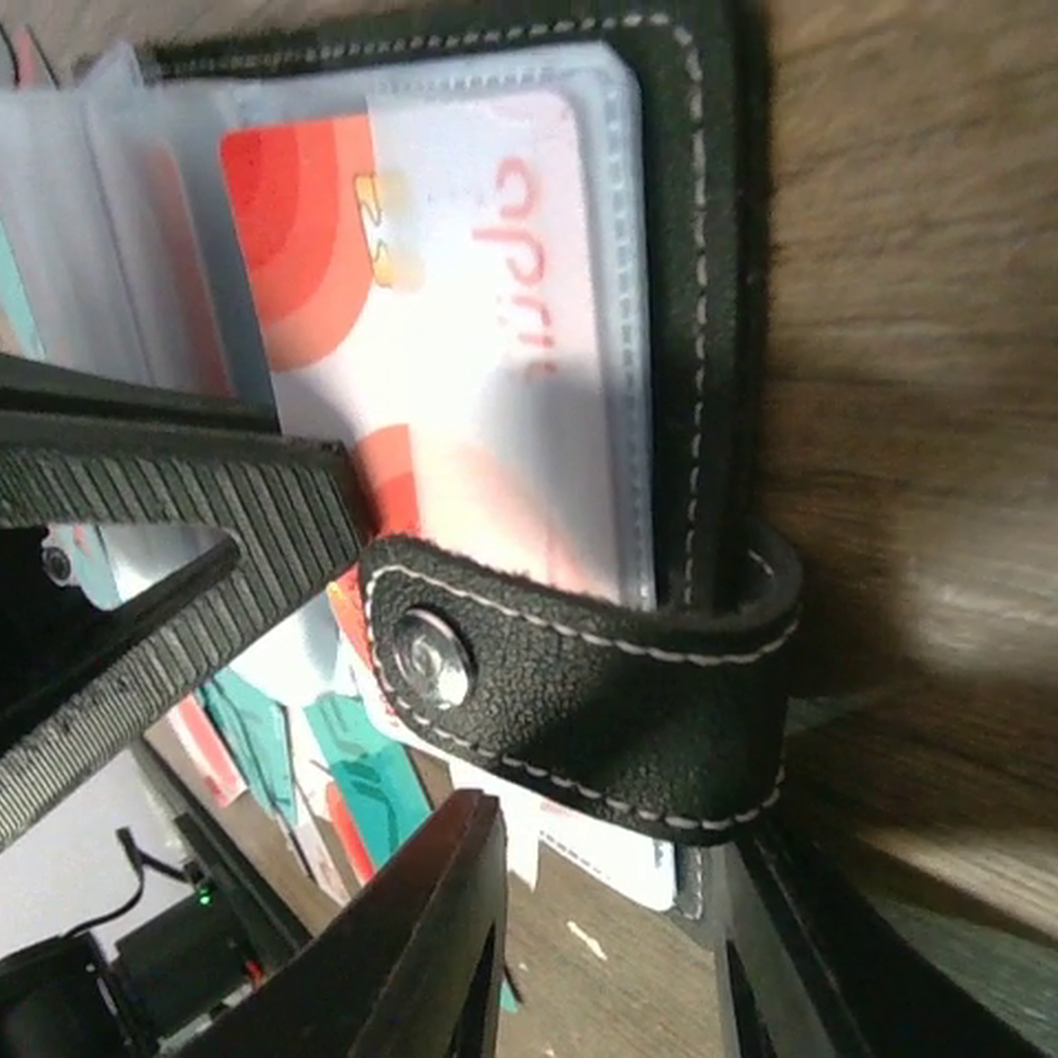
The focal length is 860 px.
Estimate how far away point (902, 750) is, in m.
0.075
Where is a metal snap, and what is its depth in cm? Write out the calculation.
Pixel: (433, 660)
Edge pixels: (408, 610), (455, 705)
Apparent size = √((455 - 408)² + (705 - 610)²) = 106 px
True size ≈ 1.0 cm
Depth = focal length · true size / apparent size = 860 · 1.0 / 106 = 8.1 cm
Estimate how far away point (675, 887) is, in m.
0.101
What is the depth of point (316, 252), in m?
0.096
